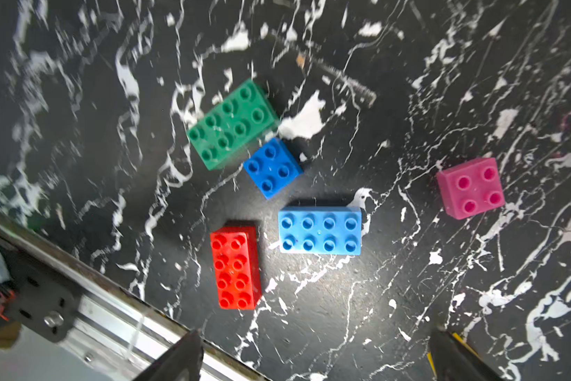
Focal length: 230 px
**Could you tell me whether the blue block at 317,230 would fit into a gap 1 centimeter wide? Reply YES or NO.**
NO.

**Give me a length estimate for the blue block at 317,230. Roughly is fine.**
6 centimeters.

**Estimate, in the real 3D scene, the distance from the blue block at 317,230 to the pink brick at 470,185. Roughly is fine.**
11 centimeters.

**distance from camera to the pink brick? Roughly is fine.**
16 centimeters.

